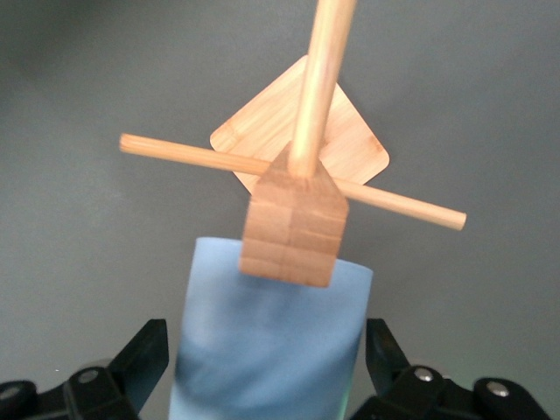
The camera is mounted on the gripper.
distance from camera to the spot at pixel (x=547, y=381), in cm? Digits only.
48.3
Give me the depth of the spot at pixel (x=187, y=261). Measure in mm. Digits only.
461
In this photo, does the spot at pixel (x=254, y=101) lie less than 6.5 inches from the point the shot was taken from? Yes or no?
No.
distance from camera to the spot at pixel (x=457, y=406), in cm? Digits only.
9.7
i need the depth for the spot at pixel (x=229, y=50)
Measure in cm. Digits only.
39.9
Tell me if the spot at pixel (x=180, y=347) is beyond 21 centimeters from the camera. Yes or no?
No.
